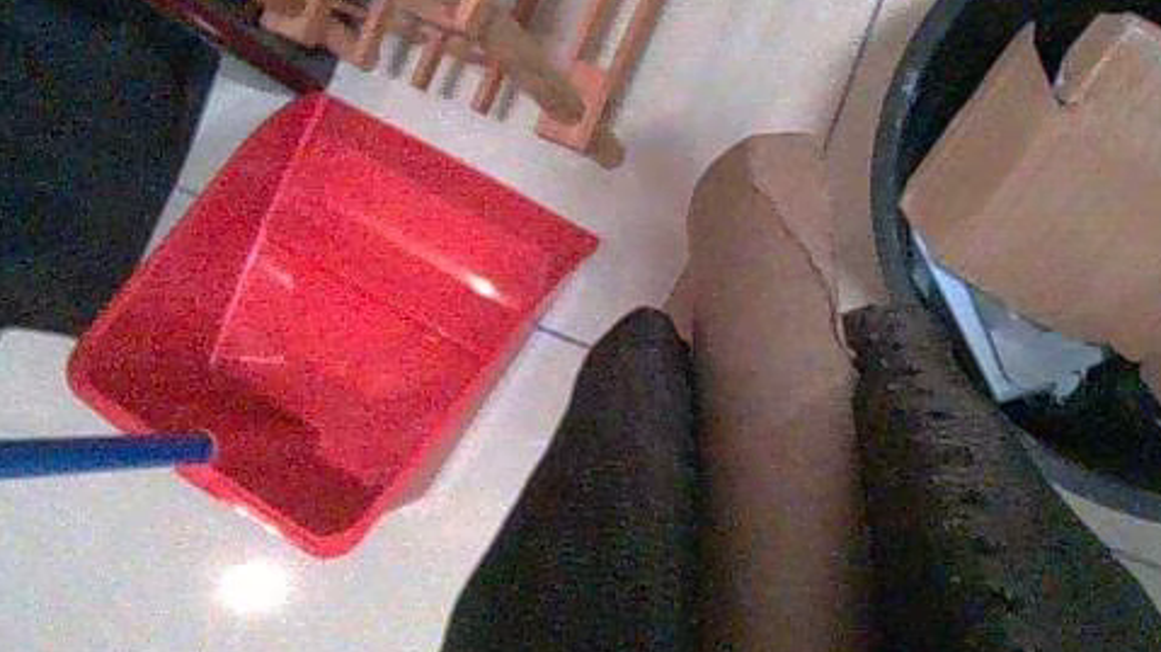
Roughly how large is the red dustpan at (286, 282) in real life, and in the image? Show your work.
Physical span ≈ 24.9 cm
Edges: (185, 211), (471, 414)
Apparent span = √((471 − 185)² + (414 − 211)²) = 351 px
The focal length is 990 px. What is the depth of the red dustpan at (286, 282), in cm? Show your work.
Depth = focal length × physical span / apparent span = 990 × 24.9 / 351 = 70.2 cm
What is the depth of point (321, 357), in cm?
72.5
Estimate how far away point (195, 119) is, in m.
0.74
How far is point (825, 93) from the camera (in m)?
0.66
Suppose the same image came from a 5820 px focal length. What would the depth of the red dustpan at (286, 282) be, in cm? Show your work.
Depth = focal length × physical span / apparent span = 5820 × 24.9 / 351 = 412.9 cm
